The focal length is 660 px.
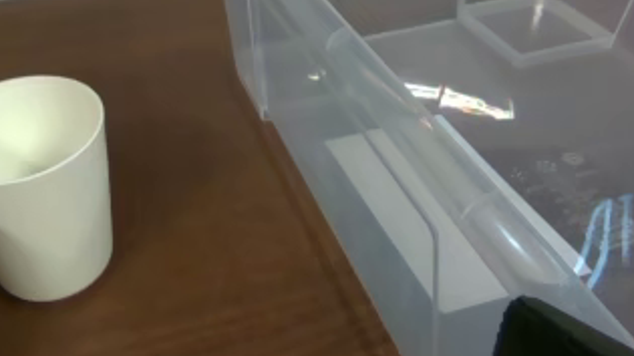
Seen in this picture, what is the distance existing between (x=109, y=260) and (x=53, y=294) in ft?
0.12

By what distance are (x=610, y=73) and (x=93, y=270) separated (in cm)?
33.8

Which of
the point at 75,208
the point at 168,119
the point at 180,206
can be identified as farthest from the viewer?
the point at 168,119

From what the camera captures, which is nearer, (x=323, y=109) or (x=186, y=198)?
(x=323, y=109)

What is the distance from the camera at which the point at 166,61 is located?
46.0cm

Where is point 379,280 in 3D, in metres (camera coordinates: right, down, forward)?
(0.023, 0.041, 0.279)

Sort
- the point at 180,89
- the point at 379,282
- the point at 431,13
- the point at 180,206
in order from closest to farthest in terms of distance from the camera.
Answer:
the point at 379,282 < the point at 180,206 < the point at 180,89 < the point at 431,13

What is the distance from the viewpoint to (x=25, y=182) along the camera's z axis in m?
0.23

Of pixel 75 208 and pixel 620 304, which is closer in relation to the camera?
pixel 75 208

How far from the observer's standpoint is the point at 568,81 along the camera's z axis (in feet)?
1.43

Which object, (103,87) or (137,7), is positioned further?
(137,7)

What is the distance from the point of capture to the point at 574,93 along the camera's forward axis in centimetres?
42.5

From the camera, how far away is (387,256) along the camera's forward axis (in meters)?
0.27

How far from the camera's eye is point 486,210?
0.15 meters

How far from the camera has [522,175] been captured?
365 mm

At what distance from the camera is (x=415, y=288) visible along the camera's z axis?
246 mm

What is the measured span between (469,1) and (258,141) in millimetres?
210

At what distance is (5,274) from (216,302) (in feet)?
0.31

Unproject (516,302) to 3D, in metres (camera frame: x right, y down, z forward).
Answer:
(0.027, 0.017, 0.102)

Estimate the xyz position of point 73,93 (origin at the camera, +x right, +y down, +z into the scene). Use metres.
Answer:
(-0.110, -0.038, 0.282)

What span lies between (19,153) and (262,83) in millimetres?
149

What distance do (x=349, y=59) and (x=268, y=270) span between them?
14.0 centimetres

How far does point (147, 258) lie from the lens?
317 mm
